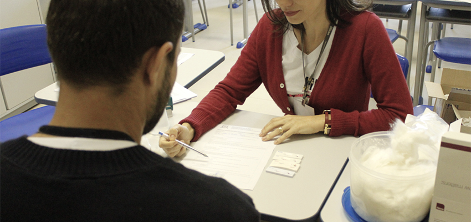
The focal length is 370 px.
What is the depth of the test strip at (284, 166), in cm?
103.8
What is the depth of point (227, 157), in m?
1.105
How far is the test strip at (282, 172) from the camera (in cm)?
101.3
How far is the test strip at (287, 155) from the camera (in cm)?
109.1
